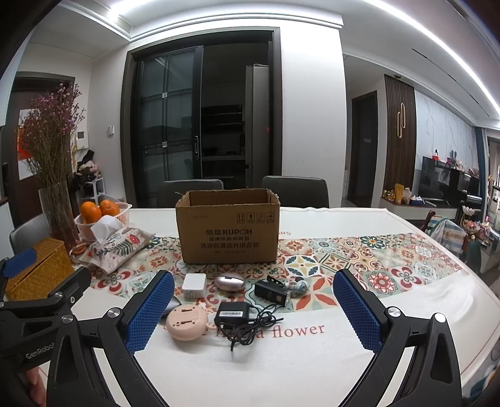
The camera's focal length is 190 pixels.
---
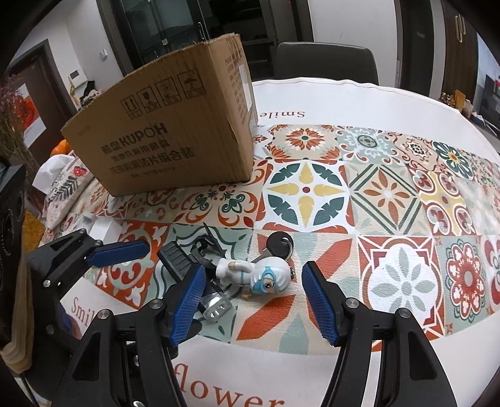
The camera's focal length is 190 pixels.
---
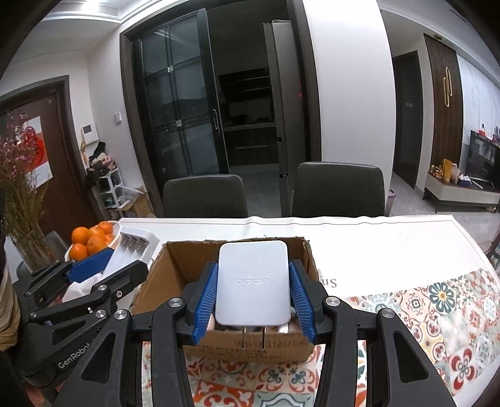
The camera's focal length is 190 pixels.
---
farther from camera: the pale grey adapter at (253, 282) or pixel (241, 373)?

pixel (241, 373)

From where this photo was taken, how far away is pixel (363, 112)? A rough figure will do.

around 1.01 m

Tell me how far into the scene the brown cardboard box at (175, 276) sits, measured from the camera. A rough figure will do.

around 0.31 m

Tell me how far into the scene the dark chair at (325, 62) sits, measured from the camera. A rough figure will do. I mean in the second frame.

around 0.48 m

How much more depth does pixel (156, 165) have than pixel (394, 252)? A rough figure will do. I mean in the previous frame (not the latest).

around 0.06 m

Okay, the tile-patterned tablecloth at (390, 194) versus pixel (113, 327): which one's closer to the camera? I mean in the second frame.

pixel (113, 327)

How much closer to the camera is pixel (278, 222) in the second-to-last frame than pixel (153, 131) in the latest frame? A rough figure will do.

1.27 m

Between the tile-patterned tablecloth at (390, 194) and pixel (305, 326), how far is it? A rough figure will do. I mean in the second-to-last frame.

around 0.15 m

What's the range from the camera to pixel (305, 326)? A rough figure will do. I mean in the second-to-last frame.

around 0.12 m

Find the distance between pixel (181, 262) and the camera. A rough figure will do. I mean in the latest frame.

around 0.32 m

